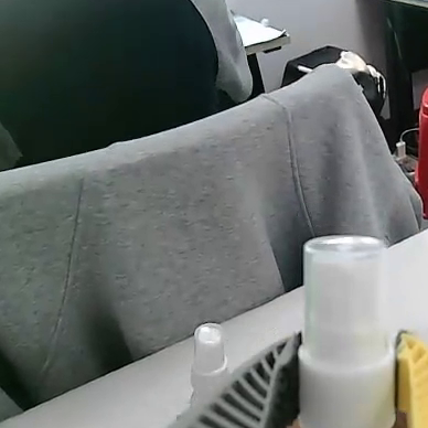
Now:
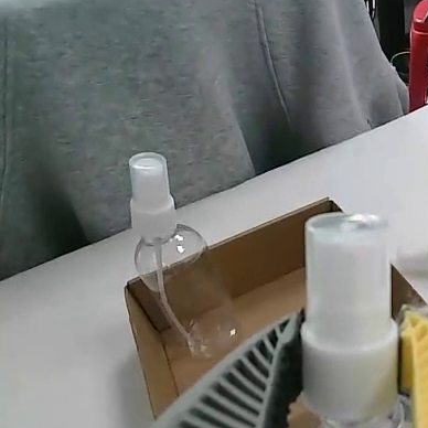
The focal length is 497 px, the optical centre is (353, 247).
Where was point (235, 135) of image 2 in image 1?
[268, 258]
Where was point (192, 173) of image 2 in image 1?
[228, 295]
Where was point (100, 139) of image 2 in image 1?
[152, 271]
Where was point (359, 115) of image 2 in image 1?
[378, 233]
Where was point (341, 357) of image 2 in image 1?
moved
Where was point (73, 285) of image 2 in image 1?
[122, 406]
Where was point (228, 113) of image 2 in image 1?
[263, 240]
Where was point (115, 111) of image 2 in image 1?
[166, 248]
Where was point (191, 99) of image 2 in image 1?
[232, 233]
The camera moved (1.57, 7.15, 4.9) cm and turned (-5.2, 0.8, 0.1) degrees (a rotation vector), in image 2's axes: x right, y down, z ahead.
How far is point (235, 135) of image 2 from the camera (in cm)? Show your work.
In image 1: (268, 258)
Lens distortion: small
With the camera's turn undone = (268, 258) rotated by (5.2, -0.8, -0.1) degrees = (261, 213)
Shift in y = 213 - 135 = 78 px
Pixels from centre = 213 - 247 = -34 px
Depth = (focal length * move down - pixels from centre * move ahead) / shift = (497 * 7.15 - (-34) * 4.9) / 78 = (3553.55 - (-166.6)) / 78 = 3720.15 / 78 = 47.7 cm
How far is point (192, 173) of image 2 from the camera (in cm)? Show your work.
In image 1: (228, 295)
Lens distortion: small
With the camera's turn undone = (228, 295) rotated by (5.2, -0.8, -0.1) degrees = (221, 250)
Shift in y = 250 - 173 = 77 px
Pixels from centre = 250 - 247 = 3 px
Depth = (focal length * move down - pixels from centre * move ahead) / shift = (497 * 7.15 - 3 * 4.9) / 77 = (3553.55 - 14.7) / 77 = 3538.85 / 77 = 46.0 cm
